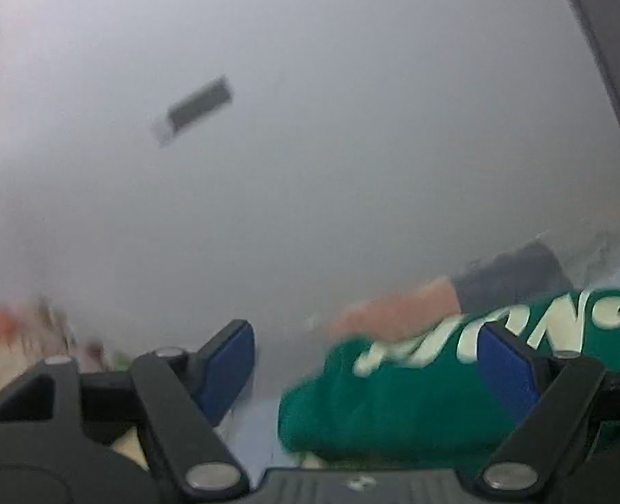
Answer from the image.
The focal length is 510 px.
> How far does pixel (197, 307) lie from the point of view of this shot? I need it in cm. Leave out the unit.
220.4
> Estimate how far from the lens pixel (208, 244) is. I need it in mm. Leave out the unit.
2083
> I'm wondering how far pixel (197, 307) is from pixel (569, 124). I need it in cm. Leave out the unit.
167.6
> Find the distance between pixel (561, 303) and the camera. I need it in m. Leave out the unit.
0.444
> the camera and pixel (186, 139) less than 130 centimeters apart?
no
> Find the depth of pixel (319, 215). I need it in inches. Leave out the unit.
75.6
